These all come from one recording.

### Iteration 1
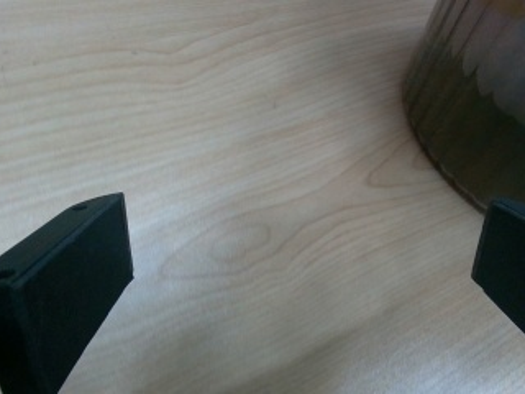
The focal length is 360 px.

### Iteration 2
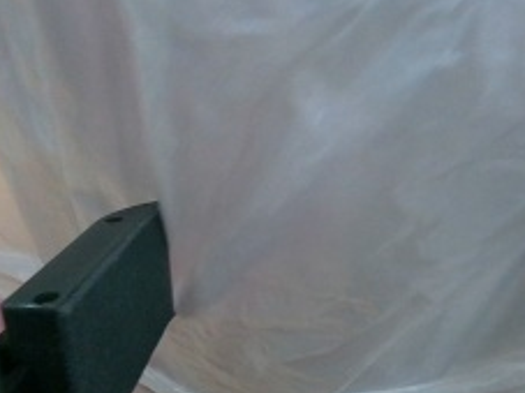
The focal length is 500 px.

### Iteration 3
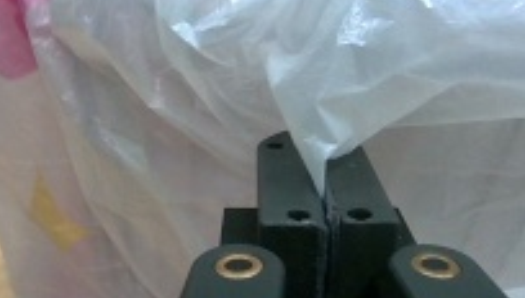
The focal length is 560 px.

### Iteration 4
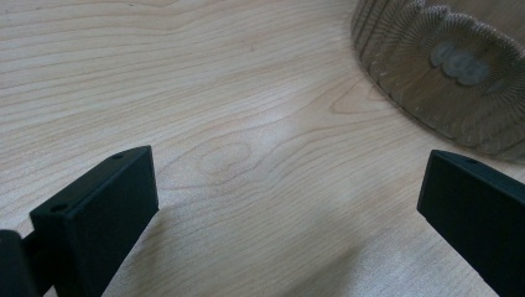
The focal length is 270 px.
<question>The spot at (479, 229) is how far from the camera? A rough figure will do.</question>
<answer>About 0.07 metres</answer>
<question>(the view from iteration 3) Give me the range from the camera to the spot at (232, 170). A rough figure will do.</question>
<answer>About 0.15 metres</answer>
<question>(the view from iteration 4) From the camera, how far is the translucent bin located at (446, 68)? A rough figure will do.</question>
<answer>About 0.13 metres</answer>
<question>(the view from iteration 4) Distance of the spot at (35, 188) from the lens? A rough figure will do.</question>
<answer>About 0.10 metres</answer>
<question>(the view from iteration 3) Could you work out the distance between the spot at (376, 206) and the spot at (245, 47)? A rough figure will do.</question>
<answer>About 0.06 metres</answer>
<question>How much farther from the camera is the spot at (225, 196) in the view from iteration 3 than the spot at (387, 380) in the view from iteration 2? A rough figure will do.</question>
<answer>0.04 metres</answer>
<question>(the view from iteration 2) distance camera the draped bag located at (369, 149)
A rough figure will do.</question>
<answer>About 0.09 metres</answer>
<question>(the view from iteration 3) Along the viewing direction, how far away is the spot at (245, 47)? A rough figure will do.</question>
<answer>About 0.13 metres</answer>
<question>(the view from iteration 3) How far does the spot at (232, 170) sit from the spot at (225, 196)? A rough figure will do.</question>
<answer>About 0.01 metres</answer>
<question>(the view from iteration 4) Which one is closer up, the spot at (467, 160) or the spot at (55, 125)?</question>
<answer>The spot at (467, 160)</answer>
